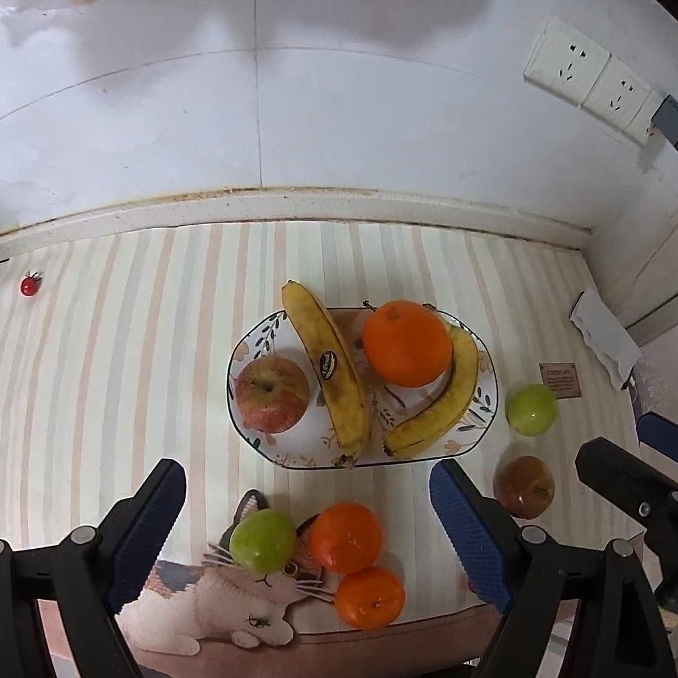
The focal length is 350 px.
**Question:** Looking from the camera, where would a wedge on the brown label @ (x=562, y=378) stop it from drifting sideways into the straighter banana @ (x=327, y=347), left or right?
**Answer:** left

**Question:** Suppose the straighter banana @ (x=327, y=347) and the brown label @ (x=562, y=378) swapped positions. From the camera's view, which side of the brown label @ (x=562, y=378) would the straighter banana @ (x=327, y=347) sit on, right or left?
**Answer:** right

